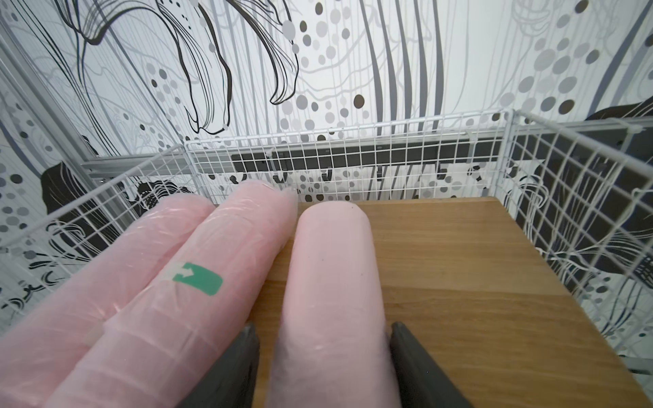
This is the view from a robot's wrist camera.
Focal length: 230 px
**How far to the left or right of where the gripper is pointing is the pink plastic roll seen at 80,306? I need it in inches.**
It comes to 4.6 inches to the left.

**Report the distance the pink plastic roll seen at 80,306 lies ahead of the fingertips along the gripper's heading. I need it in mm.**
14 millimetres in the pointing direction.

